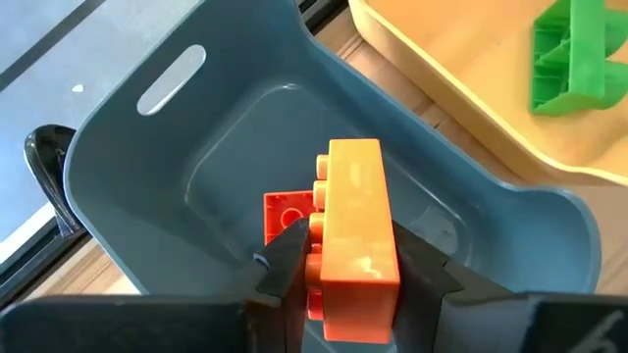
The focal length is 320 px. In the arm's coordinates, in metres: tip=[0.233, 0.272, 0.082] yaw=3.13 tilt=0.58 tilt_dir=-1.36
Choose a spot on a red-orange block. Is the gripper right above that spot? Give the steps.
Red-orange block: at (355, 210)
Going straight down, the gripper lands at: (345, 234)
Offset right in the picture ≈ 0.005 m
Offset up in the picture ≈ 0.006 m
Picture right, in the arm's axes = (cos(yaw), sin(yaw)) = (cos(3.13), sin(3.13)) = (-1.000, 0.012)
Picture up, in the arm's axes = (-sin(yaw), cos(yaw)) = (-0.012, -1.000)
Move = offset right × picture right + offset up × picture up = 0.005 × (-1.000, 0.012) + 0.006 × (-0.012, -1.000) = (-0.005, -0.006) m
Goal = tip + move = (0.233, 0.272) + (-0.005, -0.006) = (0.228, 0.266) m
Length of the move = √((-0.005)² + (-0.006)²) = 0.008 m
Lined up (within 0.02 m)? 0.008 < 0.02, so yes
